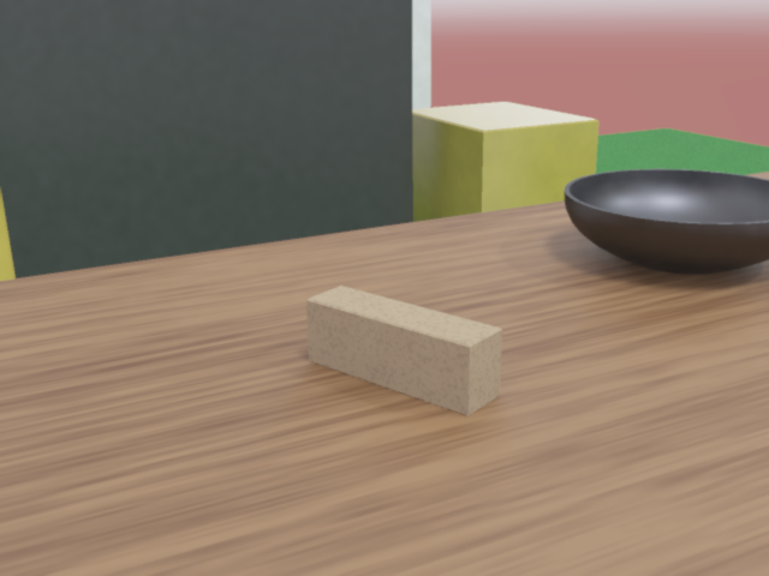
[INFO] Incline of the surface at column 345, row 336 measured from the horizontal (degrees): 90 degrees
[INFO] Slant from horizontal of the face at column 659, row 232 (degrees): 81 degrees
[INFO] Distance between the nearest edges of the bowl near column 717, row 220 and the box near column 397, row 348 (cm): 16 cm
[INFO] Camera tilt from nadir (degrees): 71 degrees
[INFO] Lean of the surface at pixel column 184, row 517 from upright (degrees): 90 degrees
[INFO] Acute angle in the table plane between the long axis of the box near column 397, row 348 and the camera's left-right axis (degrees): 39 degrees
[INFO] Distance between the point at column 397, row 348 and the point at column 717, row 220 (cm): 32 cm
